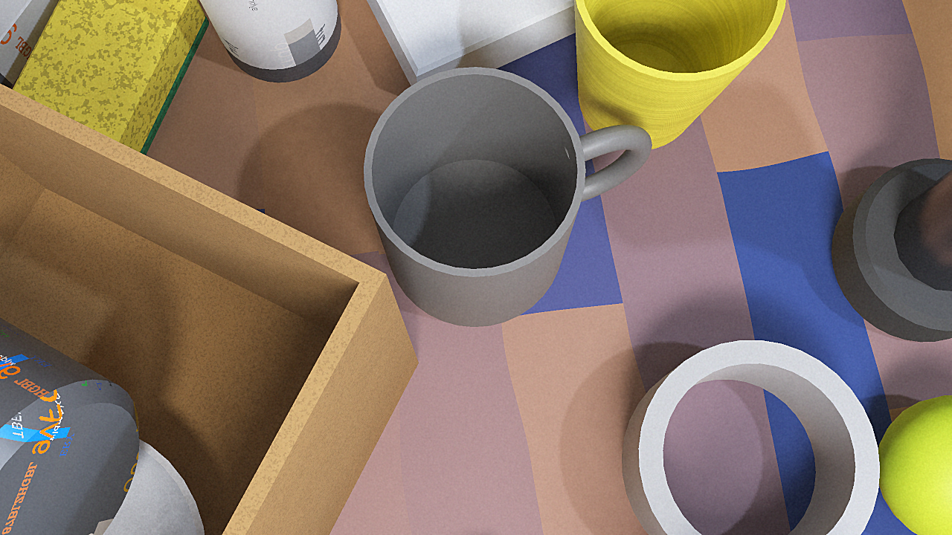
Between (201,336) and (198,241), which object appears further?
(201,336)

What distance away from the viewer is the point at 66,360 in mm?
359

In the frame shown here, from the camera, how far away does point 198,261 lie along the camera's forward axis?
0.449 meters

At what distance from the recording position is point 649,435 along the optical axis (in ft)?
1.314

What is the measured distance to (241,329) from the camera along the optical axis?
1.498 feet

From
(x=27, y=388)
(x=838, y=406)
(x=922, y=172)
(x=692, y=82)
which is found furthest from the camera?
(x=922, y=172)

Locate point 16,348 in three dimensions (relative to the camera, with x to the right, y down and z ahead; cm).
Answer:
(-16.0, 2.8, 35.0)

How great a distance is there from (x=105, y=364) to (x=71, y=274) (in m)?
0.046

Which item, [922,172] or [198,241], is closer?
[198,241]

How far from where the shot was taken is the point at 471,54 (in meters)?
0.461

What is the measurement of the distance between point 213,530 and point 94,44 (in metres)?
0.224

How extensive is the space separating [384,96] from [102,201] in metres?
0.143

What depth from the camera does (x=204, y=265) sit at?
0.453 m

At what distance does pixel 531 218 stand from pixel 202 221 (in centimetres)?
18.1

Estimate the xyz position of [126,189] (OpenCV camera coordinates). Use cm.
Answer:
(-12.0, -2.7, 34.6)

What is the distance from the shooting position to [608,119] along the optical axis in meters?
0.450

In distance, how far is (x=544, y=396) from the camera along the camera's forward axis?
452 mm
